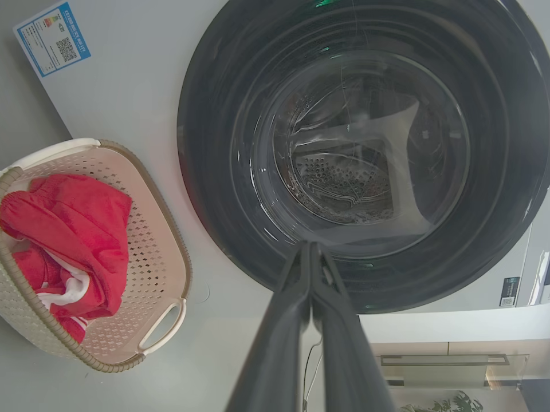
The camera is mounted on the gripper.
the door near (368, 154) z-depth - 39.4 centimetres
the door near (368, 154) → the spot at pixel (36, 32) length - 47.3 centimetres
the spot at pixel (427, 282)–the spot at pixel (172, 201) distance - 40.2 centimetres
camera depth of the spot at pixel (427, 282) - 37.7 centimetres
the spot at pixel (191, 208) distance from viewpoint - 45.2 centimetres
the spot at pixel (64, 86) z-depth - 39.8 centimetres
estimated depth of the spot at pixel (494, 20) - 23.5 centimetres
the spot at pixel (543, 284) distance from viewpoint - 36.0 centimetres
